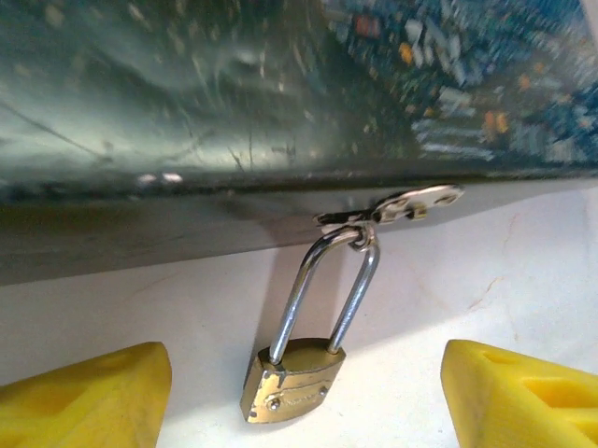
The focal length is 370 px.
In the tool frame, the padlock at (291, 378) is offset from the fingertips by 4 millimetres to the left, 17 millimetres down and 9 millimetres forward.
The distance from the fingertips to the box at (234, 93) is 69 millimetres.
